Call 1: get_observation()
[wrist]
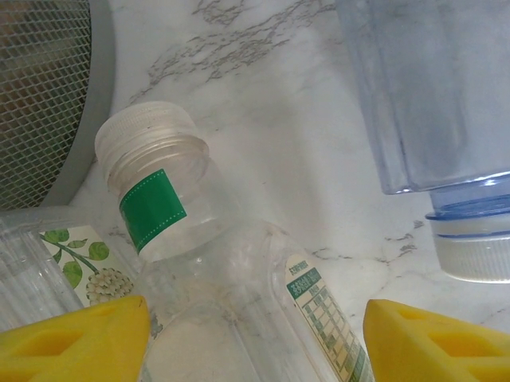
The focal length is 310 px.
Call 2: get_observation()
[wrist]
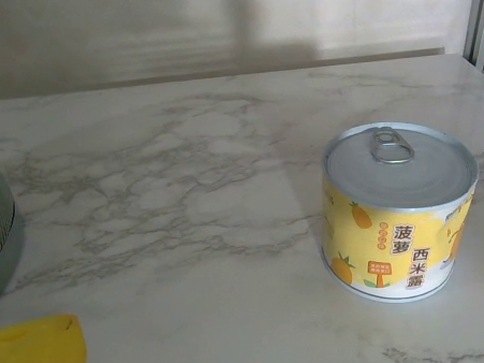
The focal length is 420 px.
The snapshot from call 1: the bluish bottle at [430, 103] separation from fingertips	10 centimetres
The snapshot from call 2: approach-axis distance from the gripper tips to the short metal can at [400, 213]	9 centimetres
